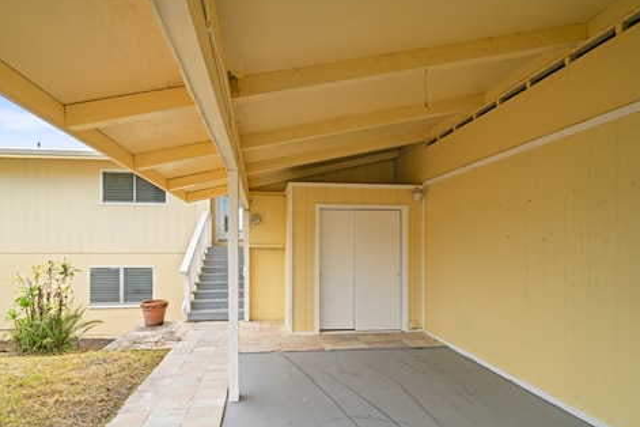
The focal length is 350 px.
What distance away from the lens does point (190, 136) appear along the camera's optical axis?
134 inches

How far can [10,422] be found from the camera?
2568 mm

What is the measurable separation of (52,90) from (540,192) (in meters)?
4.06

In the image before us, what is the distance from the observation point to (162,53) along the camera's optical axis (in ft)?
6.50

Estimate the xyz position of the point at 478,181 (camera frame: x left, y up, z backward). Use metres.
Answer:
(-1.93, 0.37, -4.41)

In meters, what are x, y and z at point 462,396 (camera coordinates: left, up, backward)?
(-1.36, -1.78, -3.29)

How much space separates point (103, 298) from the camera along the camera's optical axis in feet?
24.8

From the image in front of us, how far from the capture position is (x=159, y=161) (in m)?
3.69

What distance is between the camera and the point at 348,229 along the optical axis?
5813 millimetres

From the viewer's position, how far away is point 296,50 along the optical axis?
2.59m

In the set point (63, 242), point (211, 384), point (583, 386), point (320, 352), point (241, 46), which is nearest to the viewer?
point (241, 46)

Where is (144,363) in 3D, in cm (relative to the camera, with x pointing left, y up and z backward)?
(220, -188, -407)

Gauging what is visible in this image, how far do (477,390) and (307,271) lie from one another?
2.95 meters

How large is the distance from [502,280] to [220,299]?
5.31m

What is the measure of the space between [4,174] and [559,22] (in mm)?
10069

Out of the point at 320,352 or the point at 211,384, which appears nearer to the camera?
the point at 211,384

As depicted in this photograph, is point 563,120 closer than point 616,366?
No

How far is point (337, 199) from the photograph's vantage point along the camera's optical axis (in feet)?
18.8

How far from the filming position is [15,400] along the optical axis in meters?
2.95

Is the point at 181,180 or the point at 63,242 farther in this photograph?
the point at 63,242

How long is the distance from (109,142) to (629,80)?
166 inches

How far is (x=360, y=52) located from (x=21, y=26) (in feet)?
7.01

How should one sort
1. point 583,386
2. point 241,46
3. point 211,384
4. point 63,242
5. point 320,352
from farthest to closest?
point 63,242
point 320,352
point 211,384
point 583,386
point 241,46
